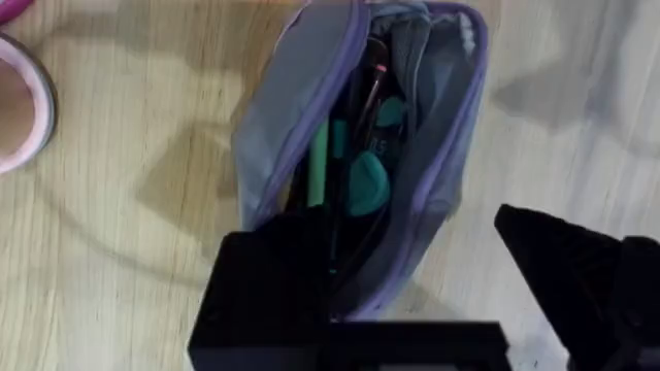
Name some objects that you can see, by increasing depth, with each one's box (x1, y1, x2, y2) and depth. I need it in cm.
gray purple pencil case: [233, 0, 488, 321], 19.2 cm
pink tape roll: [0, 34, 56, 174], 20.9 cm
teal plastic object: [332, 120, 348, 159], 21.5 cm
teal plastic object: [348, 151, 391, 216], 22.8 cm
teal plastic object: [376, 97, 405, 128], 23.6 cm

